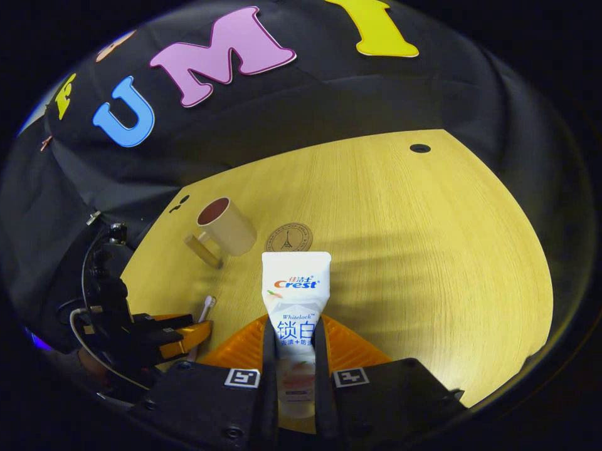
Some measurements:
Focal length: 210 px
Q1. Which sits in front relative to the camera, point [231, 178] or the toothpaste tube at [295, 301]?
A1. The toothpaste tube at [295, 301].

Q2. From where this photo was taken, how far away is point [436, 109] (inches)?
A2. Estimated at 15.2 in.

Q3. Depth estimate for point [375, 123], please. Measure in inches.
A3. 19.2 in or so.

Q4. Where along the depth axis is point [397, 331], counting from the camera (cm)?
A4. 18.2 cm.

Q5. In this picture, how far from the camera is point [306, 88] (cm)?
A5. Around 40.9 cm.

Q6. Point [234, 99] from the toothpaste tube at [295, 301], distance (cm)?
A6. I get 58.1 cm.

